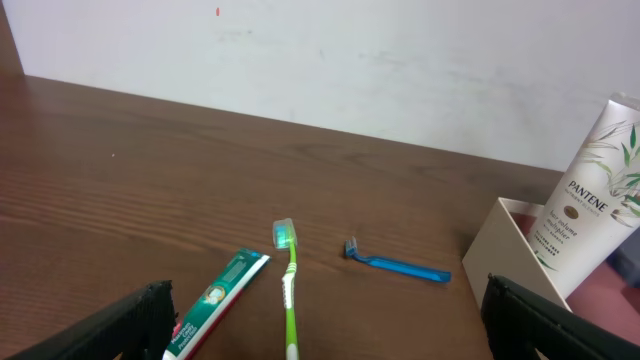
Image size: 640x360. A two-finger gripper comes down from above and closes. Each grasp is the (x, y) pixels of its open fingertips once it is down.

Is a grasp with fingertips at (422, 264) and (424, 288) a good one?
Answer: Yes

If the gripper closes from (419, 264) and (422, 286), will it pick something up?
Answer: Yes

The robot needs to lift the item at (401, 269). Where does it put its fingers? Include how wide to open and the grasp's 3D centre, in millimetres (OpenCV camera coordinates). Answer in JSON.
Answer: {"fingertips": [[417, 255], [417, 296]], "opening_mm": 58, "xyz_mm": [98, 97, 334]}

